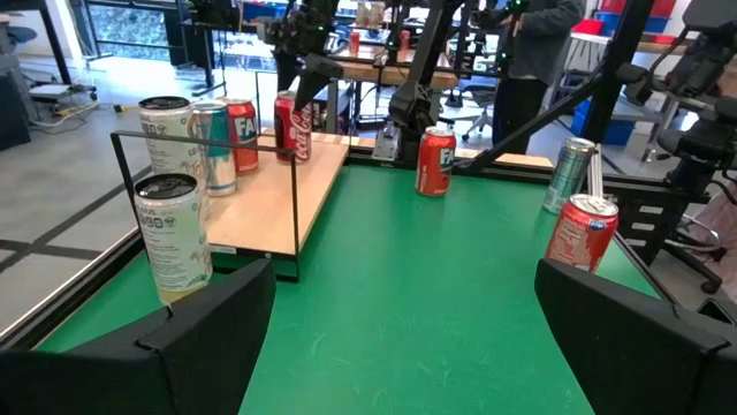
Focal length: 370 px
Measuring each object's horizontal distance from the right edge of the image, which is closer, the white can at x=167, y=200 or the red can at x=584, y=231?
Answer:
The red can.
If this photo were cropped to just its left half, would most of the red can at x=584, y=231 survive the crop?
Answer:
No.
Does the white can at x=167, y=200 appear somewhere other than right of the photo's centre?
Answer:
Yes.
